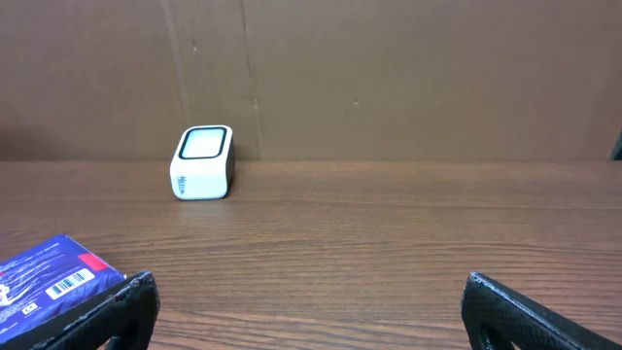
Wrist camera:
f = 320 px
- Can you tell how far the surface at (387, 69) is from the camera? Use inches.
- 21.6 inches
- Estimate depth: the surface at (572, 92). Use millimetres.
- 531 millimetres
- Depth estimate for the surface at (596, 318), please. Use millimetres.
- 284 millimetres
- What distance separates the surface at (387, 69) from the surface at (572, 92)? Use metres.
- 0.316 metres
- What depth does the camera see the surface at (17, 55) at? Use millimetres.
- 618 millimetres
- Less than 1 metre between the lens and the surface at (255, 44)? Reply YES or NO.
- YES
